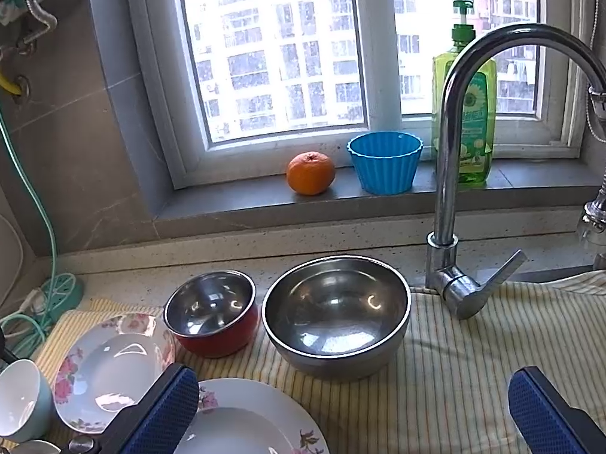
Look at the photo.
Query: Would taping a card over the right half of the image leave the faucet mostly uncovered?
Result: No
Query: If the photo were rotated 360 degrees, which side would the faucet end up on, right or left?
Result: Right
